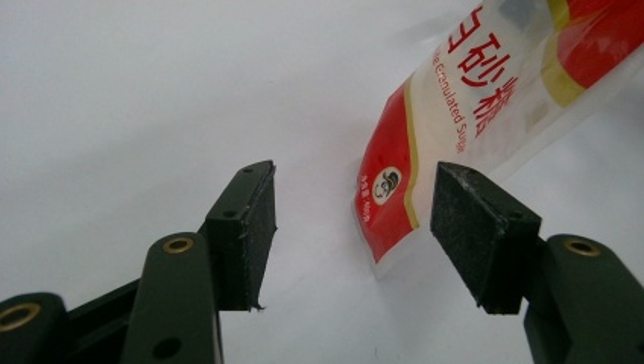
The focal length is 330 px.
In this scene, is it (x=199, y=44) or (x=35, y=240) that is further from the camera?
(x=199, y=44)

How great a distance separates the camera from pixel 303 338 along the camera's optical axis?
6.56 inches

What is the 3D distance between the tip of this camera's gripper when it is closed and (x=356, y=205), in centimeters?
10.0

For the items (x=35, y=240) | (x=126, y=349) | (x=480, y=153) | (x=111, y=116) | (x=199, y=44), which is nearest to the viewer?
(x=126, y=349)

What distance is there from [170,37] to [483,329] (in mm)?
295

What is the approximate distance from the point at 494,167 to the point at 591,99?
1.46 inches

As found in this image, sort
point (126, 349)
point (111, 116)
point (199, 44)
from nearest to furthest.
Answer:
1. point (126, 349)
2. point (111, 116)
3. point (199, 44)

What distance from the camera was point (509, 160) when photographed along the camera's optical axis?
0.390 feet

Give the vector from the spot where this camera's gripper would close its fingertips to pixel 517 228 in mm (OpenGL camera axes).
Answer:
(32, -8, 42)

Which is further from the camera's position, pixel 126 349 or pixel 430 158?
pixel 430 158

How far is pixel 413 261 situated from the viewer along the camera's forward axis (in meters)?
0.21

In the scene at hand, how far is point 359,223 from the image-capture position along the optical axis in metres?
0.21

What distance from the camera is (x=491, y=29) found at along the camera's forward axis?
0.499 feet

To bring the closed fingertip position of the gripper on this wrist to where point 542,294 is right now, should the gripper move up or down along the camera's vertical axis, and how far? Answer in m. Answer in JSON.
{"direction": "down", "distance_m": 0.021}

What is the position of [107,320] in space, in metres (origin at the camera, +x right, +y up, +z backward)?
(-0.043, -0.028, -0.066)

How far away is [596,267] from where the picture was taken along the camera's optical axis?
0.06 metres

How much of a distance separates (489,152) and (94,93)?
0.749ft

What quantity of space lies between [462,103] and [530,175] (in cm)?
16.2

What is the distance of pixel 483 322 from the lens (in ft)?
0.65

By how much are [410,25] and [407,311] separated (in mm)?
291

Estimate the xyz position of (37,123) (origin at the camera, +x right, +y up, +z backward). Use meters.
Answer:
(-0.165, 0.034, -0.189)

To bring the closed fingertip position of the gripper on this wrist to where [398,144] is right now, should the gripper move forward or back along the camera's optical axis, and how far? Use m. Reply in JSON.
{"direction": "forward", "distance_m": 0.078}

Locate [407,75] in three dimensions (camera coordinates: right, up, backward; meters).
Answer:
(0.079, 0.099, -0.302)

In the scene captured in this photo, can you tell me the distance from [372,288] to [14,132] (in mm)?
220

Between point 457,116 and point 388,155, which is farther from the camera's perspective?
point 388,155

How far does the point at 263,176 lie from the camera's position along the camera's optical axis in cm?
9.7

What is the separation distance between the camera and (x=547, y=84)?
0.10 m
